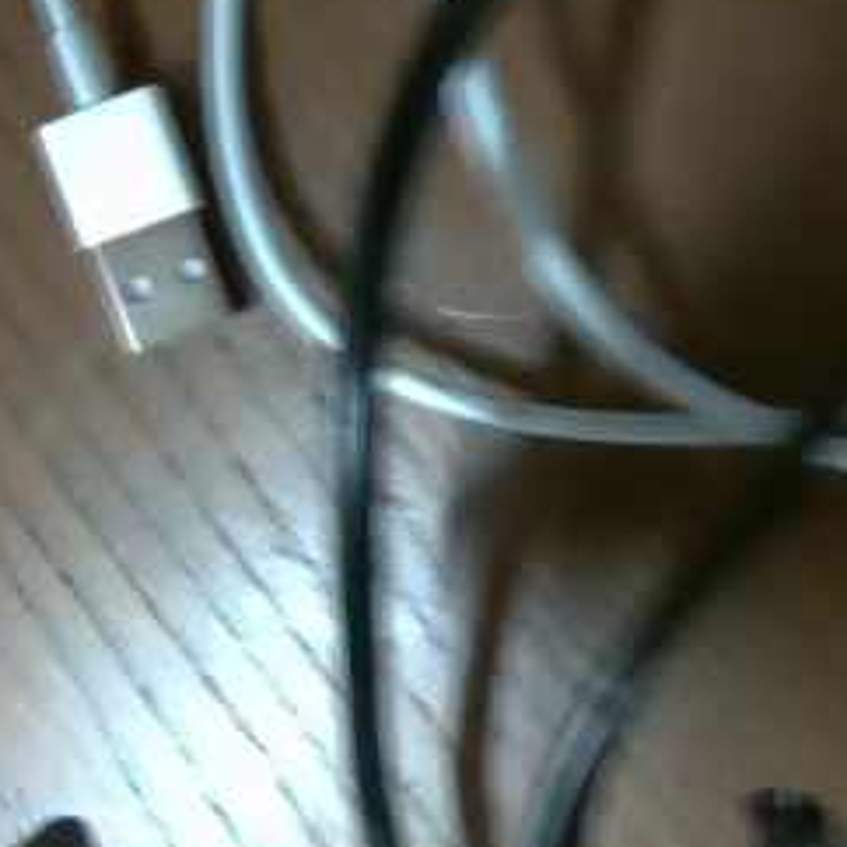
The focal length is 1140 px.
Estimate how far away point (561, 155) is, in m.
0.11
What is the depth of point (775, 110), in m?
0.10
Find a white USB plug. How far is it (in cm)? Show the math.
Pixel: (110, 152)
Opposite edges: (94, 107), (186, 333)
Size in pixels = √((186 − 94)² + (333 − 107)²) = 244 px
Physical size ≈ 2.6 cm
Distance from the camera = focal length × physical size / size in pixels = 1140 × 2.6 / 244 = 12.1 cm
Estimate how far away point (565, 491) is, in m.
0.12
